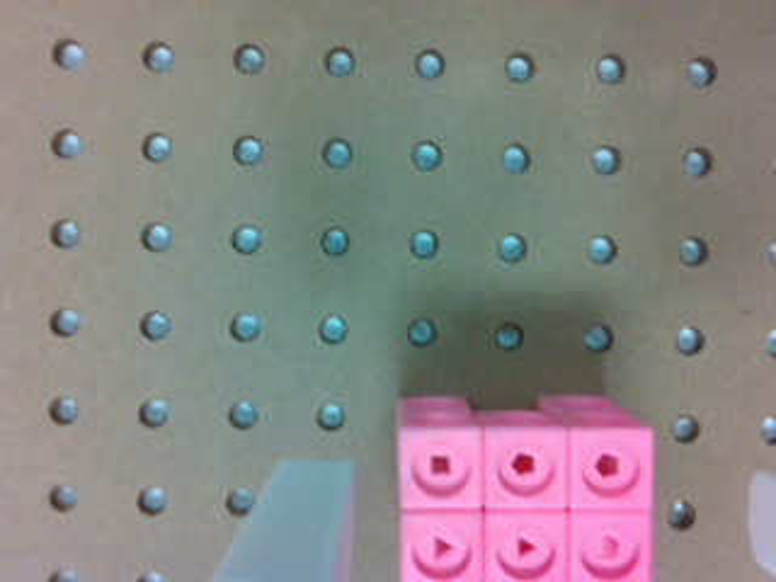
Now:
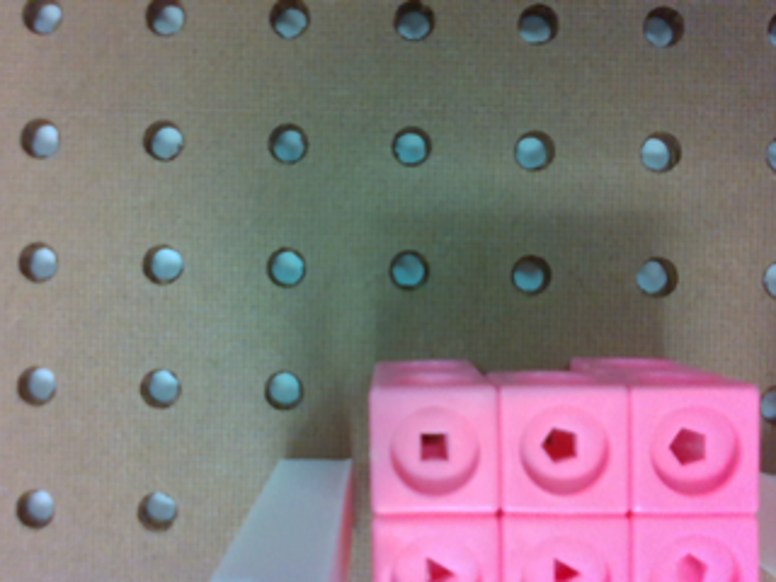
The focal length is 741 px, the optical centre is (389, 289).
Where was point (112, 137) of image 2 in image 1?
[209, 235]
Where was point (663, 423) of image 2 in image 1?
[590, 450]
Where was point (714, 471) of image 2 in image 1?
[623, 482]
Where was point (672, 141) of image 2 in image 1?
[611, 241]
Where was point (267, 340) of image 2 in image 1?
[319, 382]
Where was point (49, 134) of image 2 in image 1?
[161, 233]
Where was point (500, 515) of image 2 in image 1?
[484, 509]
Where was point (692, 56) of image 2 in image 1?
[625, 181]
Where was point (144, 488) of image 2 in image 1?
[230, 486]
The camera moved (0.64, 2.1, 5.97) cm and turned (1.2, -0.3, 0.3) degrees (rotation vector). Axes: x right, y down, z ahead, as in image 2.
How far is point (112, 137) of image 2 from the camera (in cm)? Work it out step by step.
In image 1: (209, 235)
Lens distortion: small
Corrected for the turn = (209, 235) rotated by (-1.2, 0.3, -0.3) degrees = (213, 252)
Shift in y = 252 − 137 = 115 px
Pixels from centre = 252 − 289 = -37 px
Depth = (focal length × move down − pixels from centre × move ahead) ÷ shift = (741 × 2.1 − (-37) × 5.97) ÷ 115 = (1556.1 − (-220.89)) ÷ 115 = 1776.99 ÷ 115 = 15.5 cm
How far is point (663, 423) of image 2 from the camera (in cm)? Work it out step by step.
In image 1: (590, 450)
Lens distortion: small
Corrected for the turn = (590, 450) rotated by (-1.2, 0.3, -0.3) degrees = (596, 465)
Shift in x = 596 − 663 = -67 px
Pixels from centre = 596 − 389 = 207 px
Depth = (focal length × move right − pixels from centre × move ahead) ÷ shift = (741 × 0.64 − 207 × 5.97) ÷ (-67) = (474.24 − 1235.79) ÷ (-67) = -761.55 ÷ (-67) = 11.4 cm
